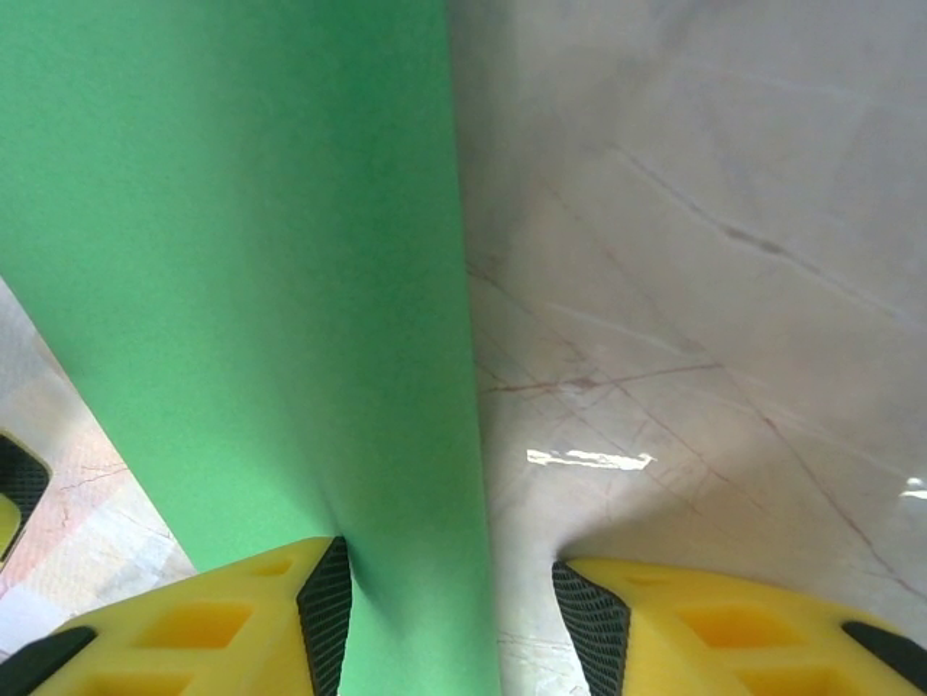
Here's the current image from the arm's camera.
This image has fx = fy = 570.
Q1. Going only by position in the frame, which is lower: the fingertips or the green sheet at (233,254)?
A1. The fingertips.

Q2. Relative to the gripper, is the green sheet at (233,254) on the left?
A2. Yes.

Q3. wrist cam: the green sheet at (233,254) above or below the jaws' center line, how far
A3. Up: 5.3cm.

